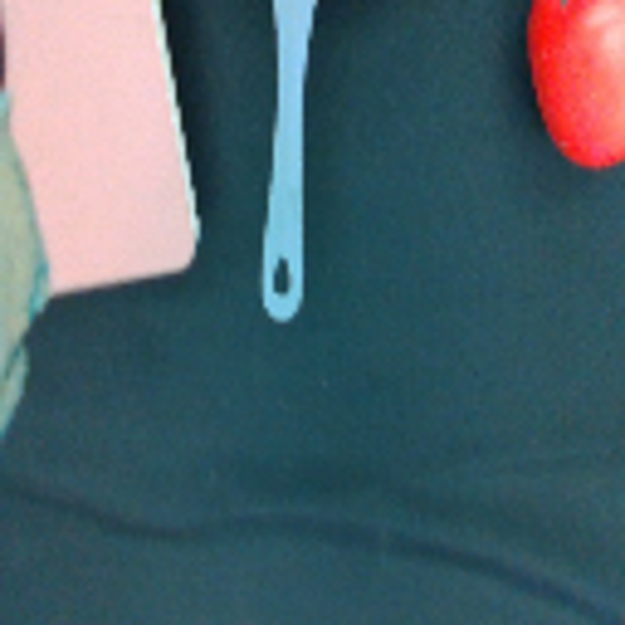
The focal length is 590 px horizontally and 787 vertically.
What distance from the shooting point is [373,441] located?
309mm

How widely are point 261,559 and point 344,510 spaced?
0.163 ft

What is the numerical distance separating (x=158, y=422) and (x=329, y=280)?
10.0 centimetres

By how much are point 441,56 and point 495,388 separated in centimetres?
12.9

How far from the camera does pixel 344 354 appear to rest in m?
0.293

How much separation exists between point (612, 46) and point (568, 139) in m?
0.029

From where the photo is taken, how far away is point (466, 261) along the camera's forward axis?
11.14 inches

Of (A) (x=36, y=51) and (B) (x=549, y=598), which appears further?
(B) (x=549, y=598)

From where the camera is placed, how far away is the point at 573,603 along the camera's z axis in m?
0.346

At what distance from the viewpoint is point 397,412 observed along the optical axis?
1.001ft

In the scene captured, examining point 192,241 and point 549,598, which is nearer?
point 192,241

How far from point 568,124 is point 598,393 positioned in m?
0.128

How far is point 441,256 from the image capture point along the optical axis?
281 mm

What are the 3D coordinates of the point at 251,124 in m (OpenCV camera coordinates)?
(-0.026, -0.062, 0.256)

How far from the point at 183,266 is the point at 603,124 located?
0.169 m

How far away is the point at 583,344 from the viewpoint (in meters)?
0.304

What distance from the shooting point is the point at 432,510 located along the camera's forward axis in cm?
32.2

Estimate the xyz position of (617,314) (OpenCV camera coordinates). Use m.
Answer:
(0.153, -0.001, 0.300)

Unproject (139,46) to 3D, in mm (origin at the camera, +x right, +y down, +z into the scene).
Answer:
(-63, -75, 219)

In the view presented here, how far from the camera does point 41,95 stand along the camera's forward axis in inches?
8.83

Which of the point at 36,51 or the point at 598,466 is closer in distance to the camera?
the point at 36,51
